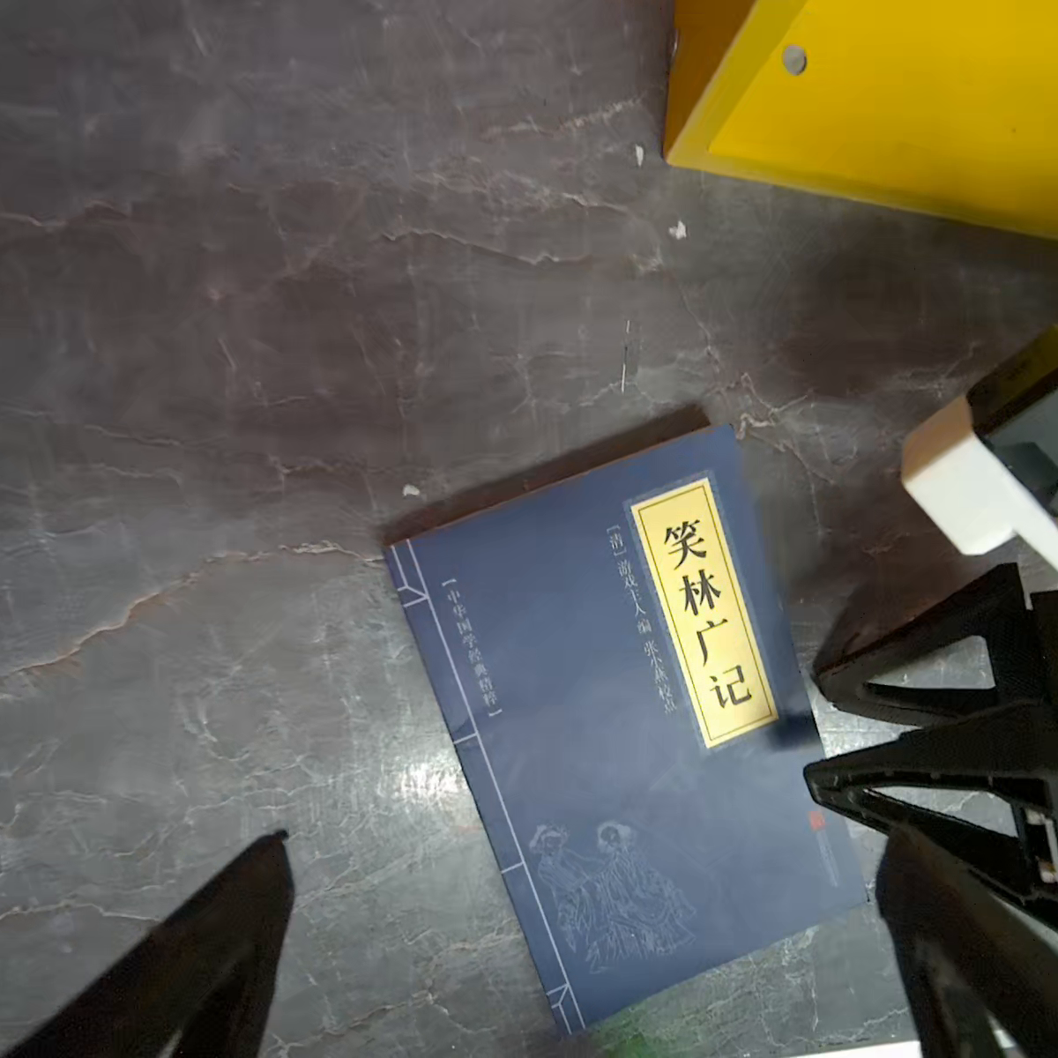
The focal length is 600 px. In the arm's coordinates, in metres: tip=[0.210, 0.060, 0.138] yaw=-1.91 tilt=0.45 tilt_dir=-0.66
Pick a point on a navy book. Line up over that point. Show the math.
Navy book: at (595, 614)
Where the gripper would land: (528, 665)
Gap right in the picture ≈ 0.024 m
Gap up in the picture ≈ 0.016 m
Picture right, in the arm's axes = (cos(yaw), sin(yaw)) = (cos(-1.91), sin(-1.91)) = (-0.333, -0.943)
Picture up, in the arm's axes = (-sin(yaw), cos(yaw)) = (0.943, -0.333)
Move = gap right × picture right + gap up × picture up = 0.024 × (-0.333, -0.943) + 0.016 × (0.943, -0.333) = (0.007, -0.028) m
New position = tip + move = (0.210, 0.060) + (0.007, -0.028) = (0.217, 0.032) m
Distance to move = √(0.007² + (-0.028)²) = 0.029 m
Lined up before moving (within 0.02 m)? 0.029 ≥ 0.02, so no
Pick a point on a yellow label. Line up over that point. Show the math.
Yellow label: at (677, 519)
Where the gripper would land: (528, 665)
Gap right in the picture ≈ 0.054 m
Gap up in the picture ≈ 0.048 m
Picture right, in the arm's axes = (cos(yaw), sin(yaw)) = (cos(-1.91), sin(-1.91)) = (-0.333, -0.943)
Picture up, in the arm's axes = (-sin(yaw), cos(yaw)) = (0.943, -0.333)
Move = gap right × picture right + gap up × picture up = 0.054 × (-0.333, -0.943) + 0.048 × (0.943, -0.333) = (0.027, -0.067) m
New position = tip + move = (0.210, 0.060) + (0.027, -0.067) = (0.237, -0.007) m
Distance to move = √(0.027² + (-0.067)²) = 0.072 m
Lined up before moving (within 0.02 m)? 0.072 ≥ 0.02, so no
